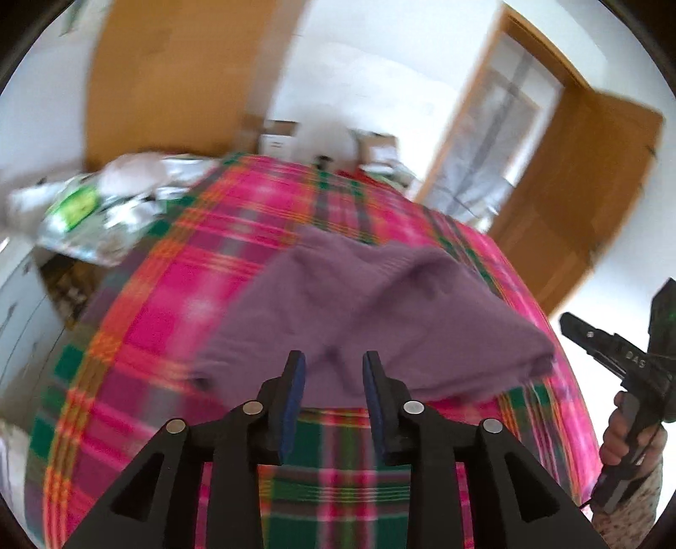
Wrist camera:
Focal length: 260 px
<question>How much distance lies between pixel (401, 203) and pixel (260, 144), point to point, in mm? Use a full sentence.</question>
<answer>Measured in 3D, the distance from pixel (401, 203) to pixel (260, 144) is 962 millimetres.</answer>
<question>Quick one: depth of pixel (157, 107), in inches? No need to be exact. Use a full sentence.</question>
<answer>Pixel (157, 107) appears at a camera distance of 26 inches.</answer>
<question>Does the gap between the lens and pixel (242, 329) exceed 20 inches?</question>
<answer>No.</answer>
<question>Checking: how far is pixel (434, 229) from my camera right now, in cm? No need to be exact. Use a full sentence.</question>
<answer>From where the picture was taken, pixel (434, 229) is about 54 centimetres away.</answer>
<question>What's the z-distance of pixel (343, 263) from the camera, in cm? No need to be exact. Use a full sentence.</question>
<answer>In this image, the depth of pixel (343, 263) is roughly 24 centimetres.</answer>
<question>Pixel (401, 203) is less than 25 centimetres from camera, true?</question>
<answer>No.</answer>
